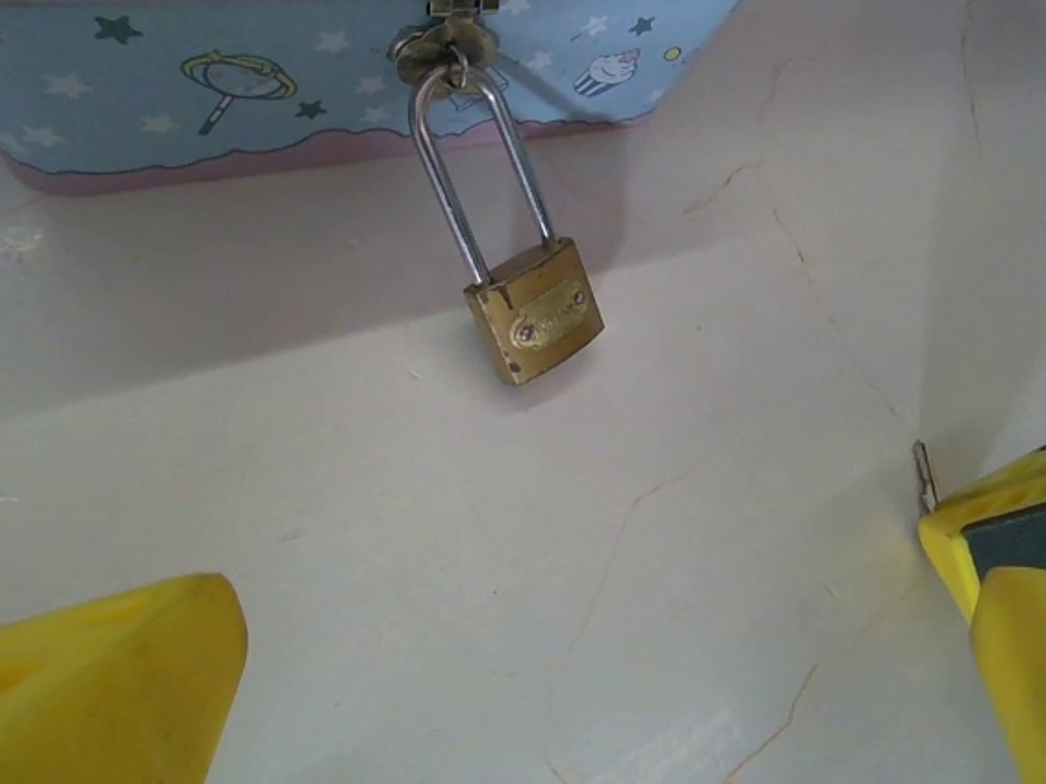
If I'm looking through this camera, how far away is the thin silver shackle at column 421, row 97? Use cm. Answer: 15.2 cm, roughly.
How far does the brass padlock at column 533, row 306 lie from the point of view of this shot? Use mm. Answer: Roughly 172 mm.
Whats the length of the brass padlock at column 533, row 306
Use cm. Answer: Approximately 7.2 cm.
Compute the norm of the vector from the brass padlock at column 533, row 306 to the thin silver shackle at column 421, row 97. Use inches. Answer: Looks like 2.1 in.
